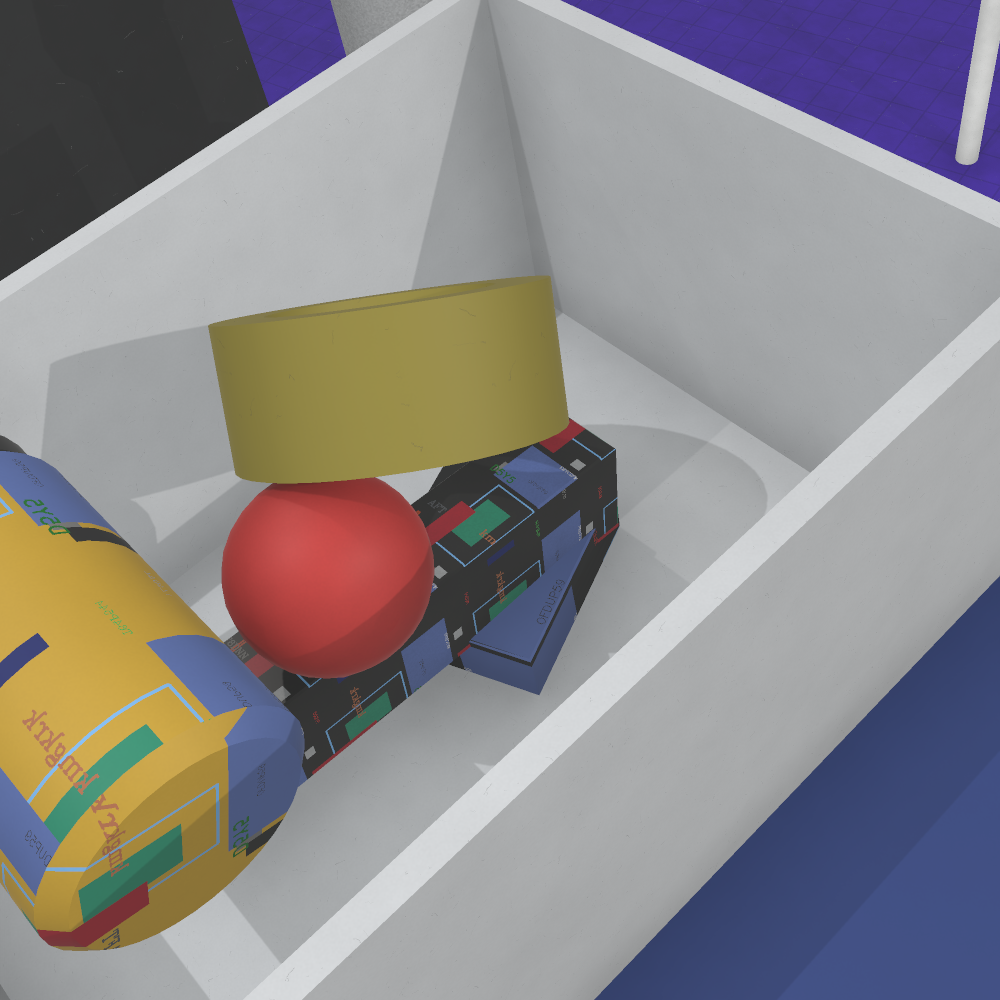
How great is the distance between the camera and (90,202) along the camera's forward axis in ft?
2.641

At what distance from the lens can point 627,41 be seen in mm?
449

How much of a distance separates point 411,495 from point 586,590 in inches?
3.77

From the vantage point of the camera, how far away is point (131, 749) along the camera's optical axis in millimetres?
311

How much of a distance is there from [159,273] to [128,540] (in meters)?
0.119

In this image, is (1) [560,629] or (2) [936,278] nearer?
(2) [936,278]

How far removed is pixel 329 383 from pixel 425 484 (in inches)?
7.79

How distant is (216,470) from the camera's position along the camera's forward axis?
20.80 inches

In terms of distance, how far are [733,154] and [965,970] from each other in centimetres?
28.2

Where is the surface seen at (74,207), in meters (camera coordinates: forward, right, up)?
(0.797, -0.268, 0.184)

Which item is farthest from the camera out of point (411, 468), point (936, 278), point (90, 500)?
point (90, 500)

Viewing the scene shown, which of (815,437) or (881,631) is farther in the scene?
(815,437)

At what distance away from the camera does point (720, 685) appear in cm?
33.9

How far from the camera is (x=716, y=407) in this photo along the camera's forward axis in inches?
21.87

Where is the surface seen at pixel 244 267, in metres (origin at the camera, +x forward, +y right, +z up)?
(0.480, -0.097, 0.088)

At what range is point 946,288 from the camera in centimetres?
40.0

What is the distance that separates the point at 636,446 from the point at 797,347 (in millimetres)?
96

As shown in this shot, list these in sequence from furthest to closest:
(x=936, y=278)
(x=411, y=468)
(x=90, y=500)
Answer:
(x=90, y=500), (x=936, y=278), (x=411, y=468)

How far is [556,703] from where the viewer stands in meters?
0.484

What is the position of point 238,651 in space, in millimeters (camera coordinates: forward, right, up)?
(429, -89, -51)

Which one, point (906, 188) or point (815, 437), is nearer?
point (906, 188)

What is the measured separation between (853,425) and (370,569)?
8.33 inches

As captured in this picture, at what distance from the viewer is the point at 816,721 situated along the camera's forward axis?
0.424 m
